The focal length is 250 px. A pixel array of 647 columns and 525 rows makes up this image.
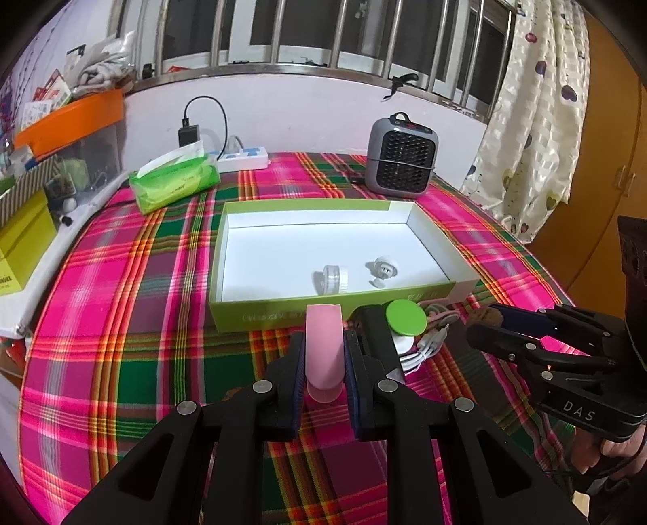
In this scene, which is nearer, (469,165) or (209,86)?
(209,86)

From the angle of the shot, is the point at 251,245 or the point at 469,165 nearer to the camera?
the point at 251,245

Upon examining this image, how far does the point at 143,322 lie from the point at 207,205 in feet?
0.650

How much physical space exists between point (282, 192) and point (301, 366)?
0.316 meters

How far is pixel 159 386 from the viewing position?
0.137 m

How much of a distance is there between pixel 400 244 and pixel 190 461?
292mm

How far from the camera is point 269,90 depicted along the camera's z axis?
0.440 metres

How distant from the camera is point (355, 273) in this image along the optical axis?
0.245 meters

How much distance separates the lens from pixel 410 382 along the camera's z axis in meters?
0.167

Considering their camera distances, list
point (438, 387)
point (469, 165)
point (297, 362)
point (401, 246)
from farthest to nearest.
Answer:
point (469, 165) > point (401, 246) > point (438, 387) > point (297, 362)

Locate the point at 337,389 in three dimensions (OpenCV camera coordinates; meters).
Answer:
(0.006, 0.051, 0.102)

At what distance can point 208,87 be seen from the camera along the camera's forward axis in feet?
1.296

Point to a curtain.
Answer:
(534,113)

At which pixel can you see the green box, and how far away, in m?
[279,317], 0.176 m

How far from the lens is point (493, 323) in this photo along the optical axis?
0.142 meters

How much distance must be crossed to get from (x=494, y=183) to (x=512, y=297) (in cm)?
60.2

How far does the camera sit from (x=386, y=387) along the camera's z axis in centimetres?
7.6

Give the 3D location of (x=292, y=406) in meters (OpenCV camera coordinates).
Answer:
(-0.010, 0.042, 0.071)

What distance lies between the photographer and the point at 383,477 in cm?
11.4
